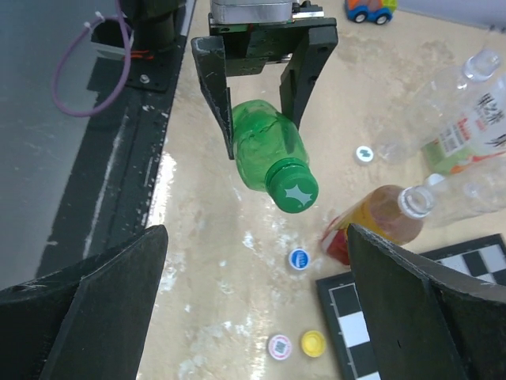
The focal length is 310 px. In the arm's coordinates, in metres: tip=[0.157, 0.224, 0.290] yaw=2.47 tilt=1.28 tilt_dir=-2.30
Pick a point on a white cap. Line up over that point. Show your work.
White cap: pixel (280, 344)
Where the gripper would land: (220, 291)
Error right in the image ≈ 0.076 m
Error up in the image ≈ -0.063 m
Image right, in the arm's axes = (cos(yaw), sin(yaw)) = (cos(2.47), sin(2.47)) = (-0.783, 0.622)
Image up, in the arm's axes = (-sin(yaw), cos(yaw)) = (-0.622, -0.783)
Move = error right * image right + error up * image up = 0.076 * (-0.783, 0.622) + (-0.063) * (-0.622, -0.783) = (-0.020, 0.097) m
Goal = tip + move = (0.157, 0.224) + (-0.020, 0.097) = (0.137, 0.321) m
Length of the move = sqrt((-0.020)^2 + 0.097^2) = 0.099 m
Already lined up (within 0.02 m)? 0.099 >= 0.02, so no
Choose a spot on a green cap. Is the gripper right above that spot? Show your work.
Green cap: pixel (292, 186)
Where the gripper would land: (220, 291)
Error right in the image ≈ 0.027 m
Error up in the image ≈ 0.037 m
Image right, in the arm's axes = (cos(yaw), sin(yaw)) = (cos(2.47), sin(2.47)) = (-0.783, 0.622)
Image up, in the arm's axes = (-sin(yaw), cos(yaw)) = (-0.622, -0.783)
Move = error right * image right + error up * image up = 0.027 * (-0.783, 0.622) + 0.037 * (-0.622, -0.783) = (-0.044, -0.012) m
Goal = tip + move = (0.157, 0.224) + (-0.044, -0.012) = (0.113, 0.212) m
Length of the move = sqrt((-0.044)^2 + (-0.012)^2) = 0.046 m
Lined up (within 0.02 m)? 0.046 >= 0.02, so no
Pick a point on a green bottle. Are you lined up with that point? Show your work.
Green bottle: pixel (269, 152)
Where the gripper would land: (220, 291)
Error right in the image ≈ 0.017 m
Error up in the image ≈ 0.071 m
Image right, in the arm's axes = (cos(yaw), sin(yaw)) = (cos(2.47), sin(2.47)) = (-0.783, 0.622)
Image up, in the arm's axes = (-sin(yaw), cos(yaw)) = (-0.622, -0.783)
Move = error right * image right + error up * image up = 0.017 * (-0.783, 0.622) + 0.071 * (-0.622, -0.783) = (-0.057, -0.045) m
Goal = tip + move = (0.157, 0.224) + (-0.057, -0.045) = (0.100, 0.179) m
Length of the move = sqrt((-0.057)^2 + (-0.045)^2) = 0.073 m
Lined up (within 0.02 m)? 0.073 >= 0.02, so no
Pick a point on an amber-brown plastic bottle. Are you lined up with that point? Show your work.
Amber-brown plastic bottle: pixel (392, 211)
Where the gripper would land: (220, 291)
Error right in the image ≈ 0.157 m
Error up in the image ≈ 0.061 m
Image right, in the arm's axes = (cos(yaw), sin(yaw)) = (cos(2.47), sin(2.47)) = (-0.783, 0.622)
Image up, in the arm's axes = (-sin(yaw), cos(yaw)) = (-0.622, -0.783)
Move = error right * image right + error up * image up = 0.157 * (-0.783, 0.622) + 0.061 * (-0.622, -0.783) = (-0.161, 0.050) m
Goal = tip + move = (0.157, 0.224) + (-0.161, 0.050) = (-0.004, 0.274) m
Length of the move = sqrt((-0.161)^2 + 0.050^2) = 0.169 m
Lined up (within 0.02 m)? 0.169 >= 0.02, so no
